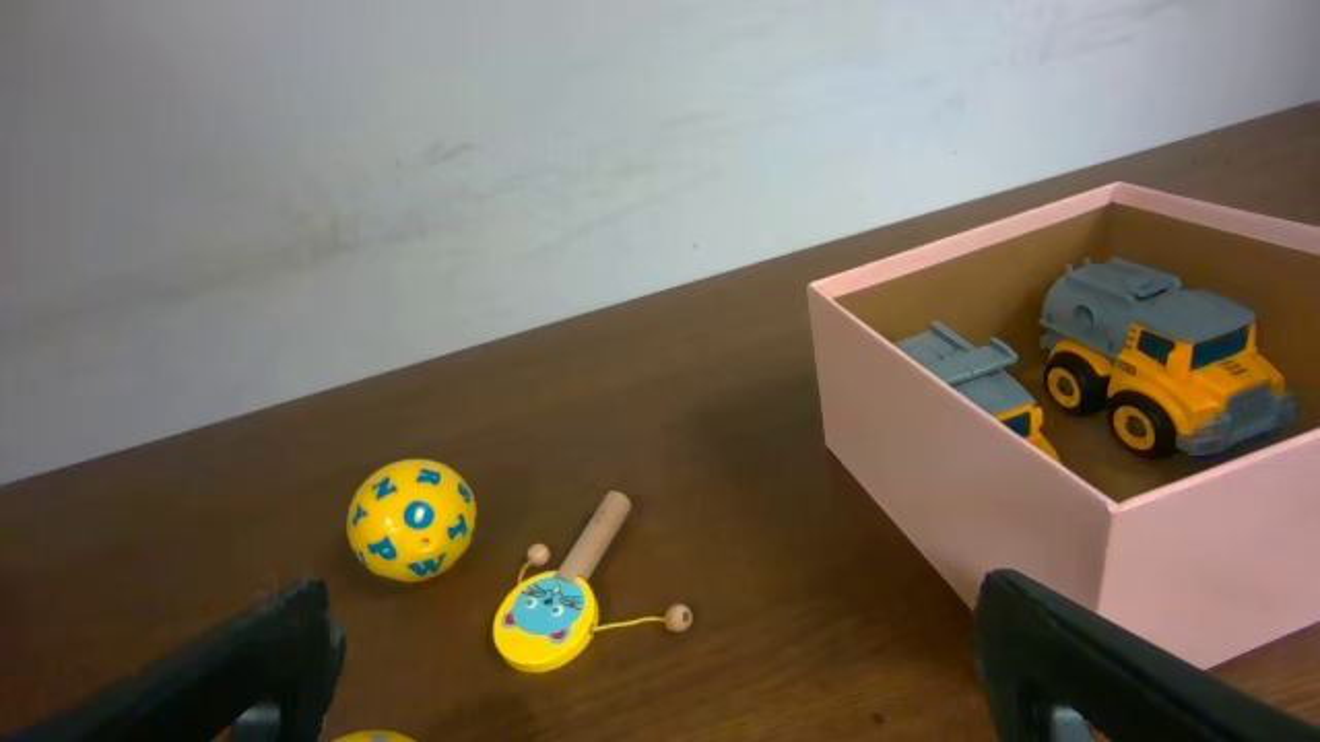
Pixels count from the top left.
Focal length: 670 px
How wide is the one-eyed yellow ball at 415,503 where the fingers would close on it? Round it. Write numbers in words.
Answer:
six centimetres
